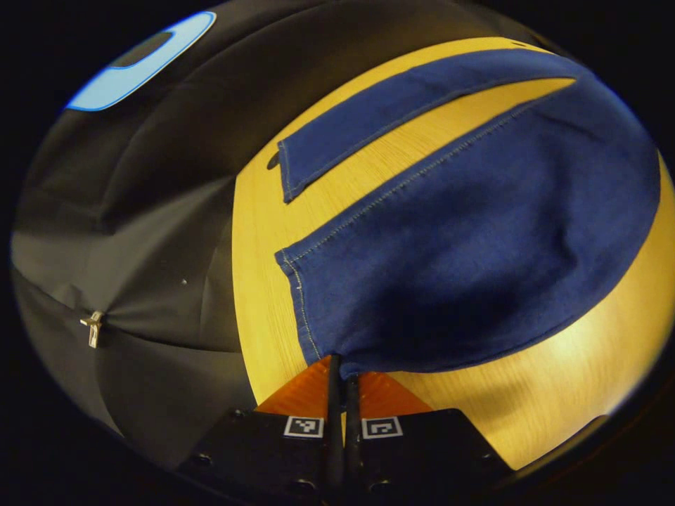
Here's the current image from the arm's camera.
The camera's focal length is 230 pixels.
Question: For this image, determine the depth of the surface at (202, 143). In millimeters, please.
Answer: 338 millimeters

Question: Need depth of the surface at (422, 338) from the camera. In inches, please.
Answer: 5.3 inches

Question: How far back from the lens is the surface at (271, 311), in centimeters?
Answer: 23.7 centimeters

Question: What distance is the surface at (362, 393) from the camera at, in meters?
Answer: 0.089 meters

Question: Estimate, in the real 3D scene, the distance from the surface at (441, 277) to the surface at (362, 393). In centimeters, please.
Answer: 10.0 centimeters

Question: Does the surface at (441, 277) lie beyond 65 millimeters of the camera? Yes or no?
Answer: yes

